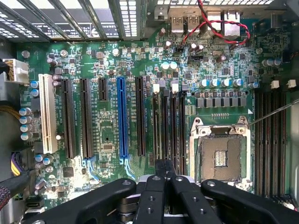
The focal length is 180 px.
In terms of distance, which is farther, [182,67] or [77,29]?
[182,67]

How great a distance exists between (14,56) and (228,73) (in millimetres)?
248

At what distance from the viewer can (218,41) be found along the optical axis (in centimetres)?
21.6

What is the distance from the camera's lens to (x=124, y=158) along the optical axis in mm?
210

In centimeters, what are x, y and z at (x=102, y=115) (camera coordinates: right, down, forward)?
(-5.4, 0.1, 21.5)

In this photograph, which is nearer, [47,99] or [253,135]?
[47,99]

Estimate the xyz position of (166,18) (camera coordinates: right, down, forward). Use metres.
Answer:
(0.018, -0.098, 0.187)

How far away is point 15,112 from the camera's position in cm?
20.1

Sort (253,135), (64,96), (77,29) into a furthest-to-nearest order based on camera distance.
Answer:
1. (253,135)
2. (64,96)
3. (77,29)

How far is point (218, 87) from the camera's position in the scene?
8.68 inches

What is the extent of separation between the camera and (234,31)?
18.9 centimetres

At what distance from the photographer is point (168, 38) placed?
213mm

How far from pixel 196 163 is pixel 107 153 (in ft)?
0.354

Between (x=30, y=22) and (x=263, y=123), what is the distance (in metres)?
0.272

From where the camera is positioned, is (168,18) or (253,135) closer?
(168,18)

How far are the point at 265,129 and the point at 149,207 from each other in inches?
7.99

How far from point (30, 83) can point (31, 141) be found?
0.219ft

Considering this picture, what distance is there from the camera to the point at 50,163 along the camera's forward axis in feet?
0.701

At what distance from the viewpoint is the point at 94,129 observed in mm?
215

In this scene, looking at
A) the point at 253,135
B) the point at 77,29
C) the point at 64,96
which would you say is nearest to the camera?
the point at 77,29

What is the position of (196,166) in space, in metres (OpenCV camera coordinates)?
(0.057, 0.063, 0.223)

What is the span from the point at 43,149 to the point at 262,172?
0.266m

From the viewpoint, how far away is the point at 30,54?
0.205 meters
